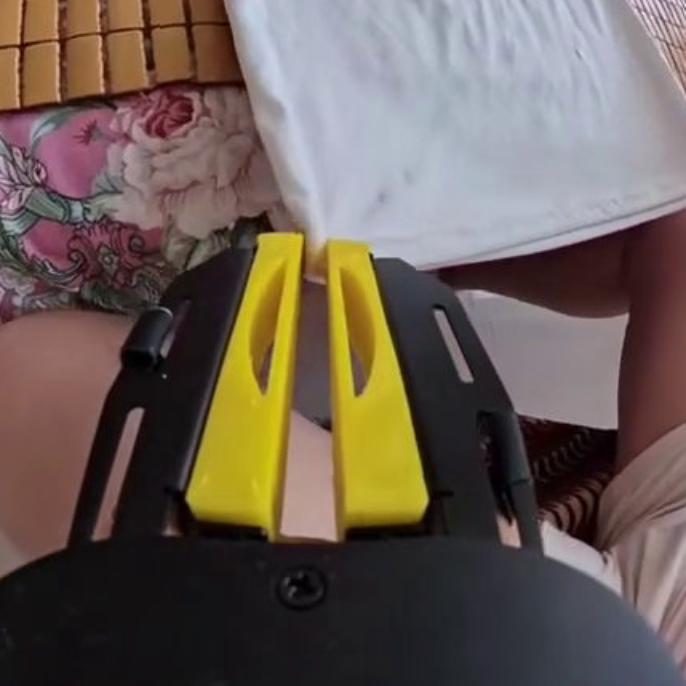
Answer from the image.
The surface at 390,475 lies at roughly 7.2 cm from the camera.
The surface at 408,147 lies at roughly 28.5 cm from the camera.
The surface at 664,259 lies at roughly 46.7 cm from the camera.
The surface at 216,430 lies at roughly 7.6 cm from the camera.
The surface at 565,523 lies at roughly 37.1 cm from the camera.
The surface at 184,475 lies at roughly 6.9 cm from the camera.
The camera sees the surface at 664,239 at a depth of 47.6 cm.
